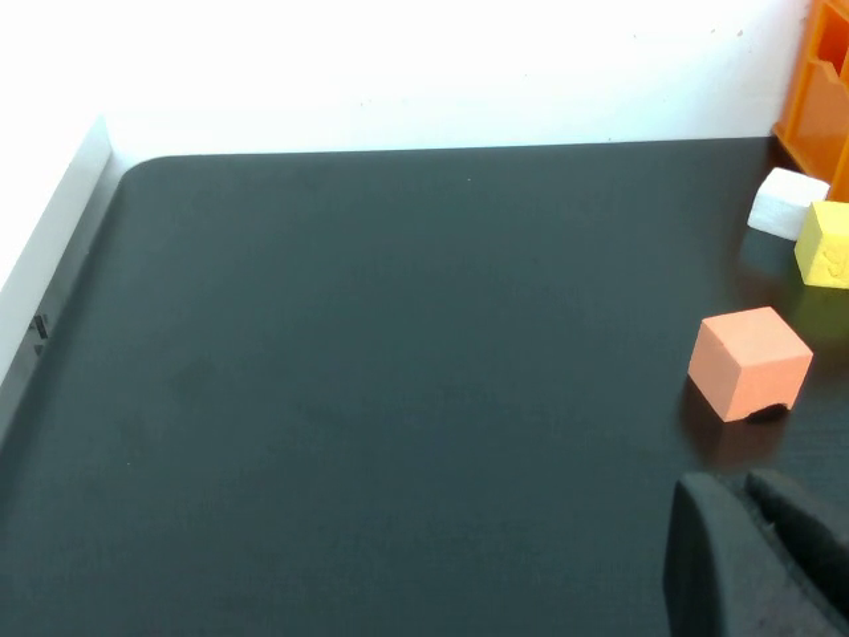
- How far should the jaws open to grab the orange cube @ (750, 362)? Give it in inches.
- roughly 2.4in
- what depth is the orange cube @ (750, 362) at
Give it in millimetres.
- roughly 376mm
